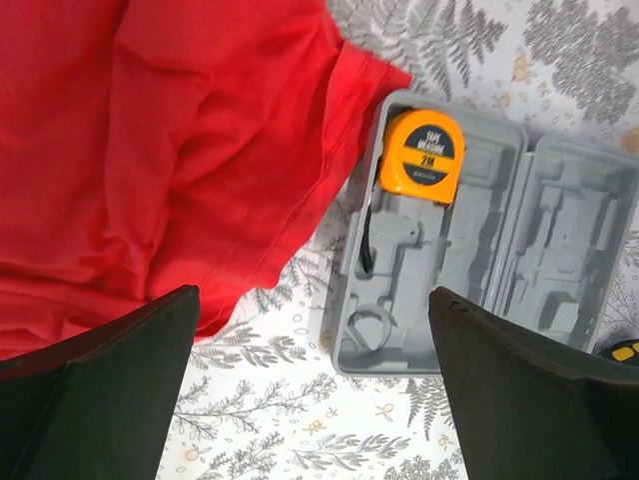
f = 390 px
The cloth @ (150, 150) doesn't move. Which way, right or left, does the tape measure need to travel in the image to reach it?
Left

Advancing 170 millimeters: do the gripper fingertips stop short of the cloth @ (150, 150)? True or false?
False

